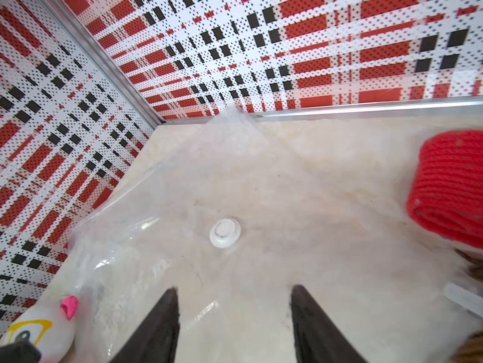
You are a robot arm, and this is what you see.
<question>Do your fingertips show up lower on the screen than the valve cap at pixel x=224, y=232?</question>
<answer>Yes.</answer>
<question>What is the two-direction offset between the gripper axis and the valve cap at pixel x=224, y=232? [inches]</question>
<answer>Move 0.5 in left and 5.7 in down.</answer>
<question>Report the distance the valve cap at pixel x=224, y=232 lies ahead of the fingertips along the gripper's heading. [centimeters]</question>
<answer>23.3 cm along the approach axis.</answer>
